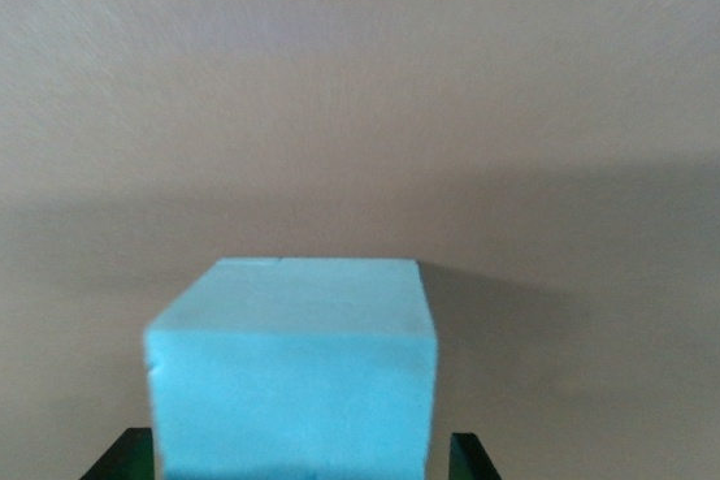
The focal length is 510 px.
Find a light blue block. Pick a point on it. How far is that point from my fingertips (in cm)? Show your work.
Where the fingertips would meet: at (302, 457), depth ≈ 16.4 cm
Light blue block: at (293, 380), depth ≈ 10.4 cm
Forward = object depth - fingertip depth = 10.4 - 16.4 = -6.0 cm
Right of the fingertips ≈ 0.2 cm
Down from the fingertips ≈ -3.9 cm
Distance = √(forward² + right² + down²) = √((-6.0)² + 0.2² + (-3.9)²) = 7.2 cm
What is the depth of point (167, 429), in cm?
10.9
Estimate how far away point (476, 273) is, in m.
0.154
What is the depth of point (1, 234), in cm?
16.2
